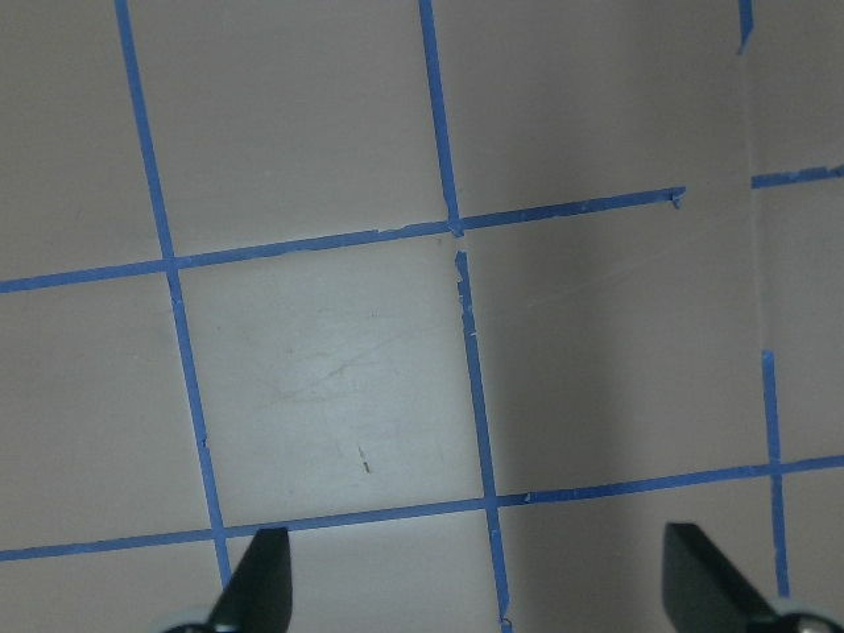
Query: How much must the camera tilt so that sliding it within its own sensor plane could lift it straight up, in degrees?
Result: 82 deg
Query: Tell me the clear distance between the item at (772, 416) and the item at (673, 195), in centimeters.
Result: 13.9 cm
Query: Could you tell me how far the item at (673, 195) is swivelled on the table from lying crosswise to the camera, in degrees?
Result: 6 deg
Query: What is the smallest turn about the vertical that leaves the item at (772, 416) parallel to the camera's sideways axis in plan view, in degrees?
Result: 82 deg
